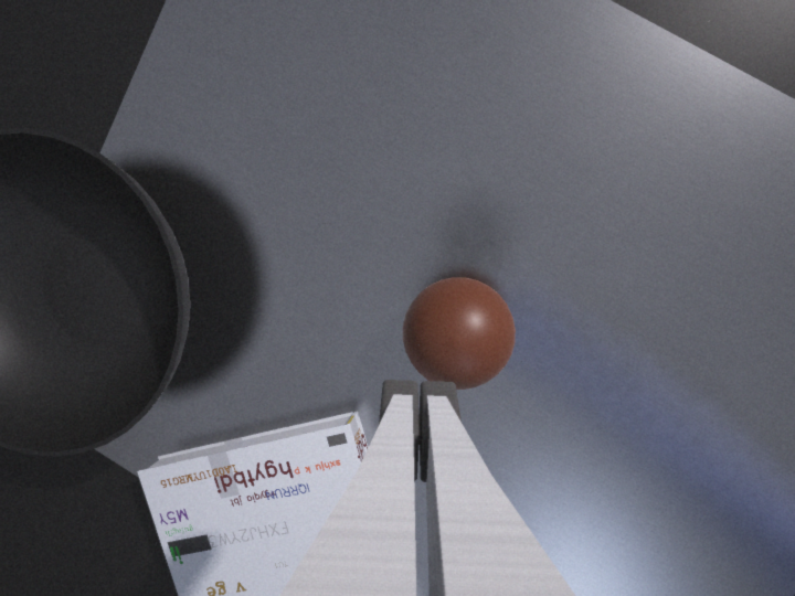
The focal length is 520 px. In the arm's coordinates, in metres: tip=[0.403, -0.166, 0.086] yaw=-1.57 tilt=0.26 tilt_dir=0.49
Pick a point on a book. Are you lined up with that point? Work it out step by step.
Book: at (251, 503)
Going straight down, the gripper lands at: (442, 324)
Gap right in the image ≈ -0.118 m
Gap up in the image ≈ -0.128 m
Image right, in the arm's axes = (cos(yaw), sin(yaw)) = (cos(-1.57), sin(-1.57)) = (0.001, -1.000)
Image up, in the arm's axes = (-sin(yaw), cos(yaw)) = (1.000, 0.001)
Move = gap right × image right + gap up × image up = -0.118 × (0.001, -1.000) + (-0.128) × (1.000, 0.001) = (-0.128, 0.118) m
Target = tip + move = (0.403, -0.166) + (-0.128, 0.118) = (0.275, -0.048) m
Length of the move = √((-0.128)² + 0.118²) = 0.174 m
Lined up (within 0.02 m)? 0.174 ≥ 0.02, so no
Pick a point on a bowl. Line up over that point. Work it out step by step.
Bowl: at (82, 297)
Going straight down, the gripper lands at: (442, 324)
Gap right in the image ≈ -0.245 m
Gap up in the image ≈ -0.005 m (measured in the arm's xy plane; from this camera angle, the point appears above the landing spot)
Image right, in the arm's axes = (cos(yaw), sin(yaw)) = (cos(-1.57), sin(-1.57)) = (0.001, -1.000)
Image up, in the arm's axes = (-sin(yaw), cos(yaw)) = (1.000, 0.001)
Move = gap right × image right + gap up × image up = -0.245 × (0.001, -1.000) + (-0.005) × (1.000, 0.001) = (-0.005, 0.245) m
Target = tip + move = (0.403, -0.166) + (-0.005, 0.245) = (0.398, 0.079) m
Length of the move = √((-0.005)² + 0.245²) = 0.245 m
Lined up before the move (within 0.02 m)? 0.245 ≥ 0.02, so no
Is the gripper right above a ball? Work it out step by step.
Ball: at (458, 332)
Going straight down, the gripper lands at: (442, 324)
Gap right in the image ≈ 0.008 m
Gap up in the image ≈ -0.004 m
Image right, in the arm's axes = (cos(yaw), sin(yaw)) = (cos(-1.57), sin(-1.57)) = (0.001, -1.000)
Image up, in the arm's axes = (-sin(yaw), cos(yaw)) = (1.000, 0.001)
Move = gap right × image right + gap up × image up = 0.008 × (0.001, -1.000) + (-0.004) × (1.000, 0.001) = (-0.004, -0.008) m
Target = tip + move = (0.403, -0.166) + (-0.004, -0.008) = (0.399, -0.174) m
Length of the move = √((-0.004)² + (-0.008)²) = 0.009 m
Lined up (within 0.02 m)? 0.009 < 0.02, so yes
